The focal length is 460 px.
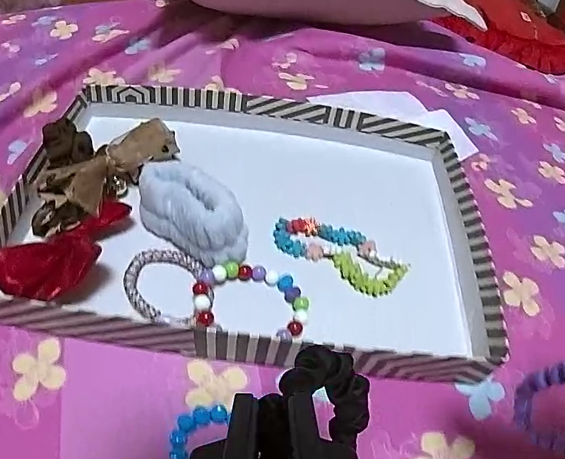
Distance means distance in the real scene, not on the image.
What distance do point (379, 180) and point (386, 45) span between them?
24.0 cm

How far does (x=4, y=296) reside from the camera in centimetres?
21.9

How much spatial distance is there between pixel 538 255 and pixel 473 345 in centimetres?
14.0

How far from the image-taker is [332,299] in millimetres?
292

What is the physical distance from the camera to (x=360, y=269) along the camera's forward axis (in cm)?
30.3

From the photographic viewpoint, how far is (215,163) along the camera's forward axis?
1.204 feet

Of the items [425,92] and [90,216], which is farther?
[425,92]

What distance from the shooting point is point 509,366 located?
276 millimetres

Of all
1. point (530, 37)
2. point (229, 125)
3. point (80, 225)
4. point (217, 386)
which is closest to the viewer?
point (217, 386)

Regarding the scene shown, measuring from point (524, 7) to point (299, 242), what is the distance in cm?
70.9

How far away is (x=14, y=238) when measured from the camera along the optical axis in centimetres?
27.7

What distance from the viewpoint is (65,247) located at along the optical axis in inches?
10.30

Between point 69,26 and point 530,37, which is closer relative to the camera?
point 69,26

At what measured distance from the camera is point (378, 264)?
12.44 inches

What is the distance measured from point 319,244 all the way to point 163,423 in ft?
0.54

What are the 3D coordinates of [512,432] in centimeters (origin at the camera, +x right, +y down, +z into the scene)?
(14.9, 12.5, 24.3)

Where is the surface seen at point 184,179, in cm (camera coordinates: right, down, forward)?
(-6.3, -3.3, 28.7)

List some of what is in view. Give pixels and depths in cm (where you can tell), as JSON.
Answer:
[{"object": "striped-rim white tray", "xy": [456, 180], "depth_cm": 35.7}, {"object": "black scrunchie", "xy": [338, 385], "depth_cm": 14.1}, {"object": "blue bead bracelet", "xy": [191, 425]}, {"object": "purple bead bracelet", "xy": [557, 411]}]
